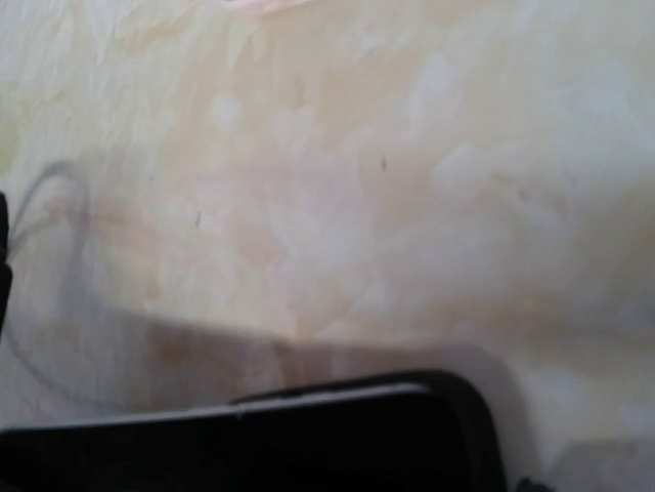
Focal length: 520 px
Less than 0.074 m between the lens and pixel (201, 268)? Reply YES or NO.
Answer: NO
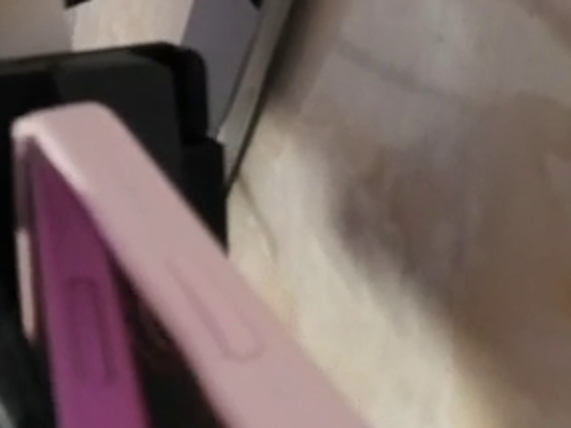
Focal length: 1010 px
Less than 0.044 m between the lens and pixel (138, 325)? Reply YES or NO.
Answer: NO
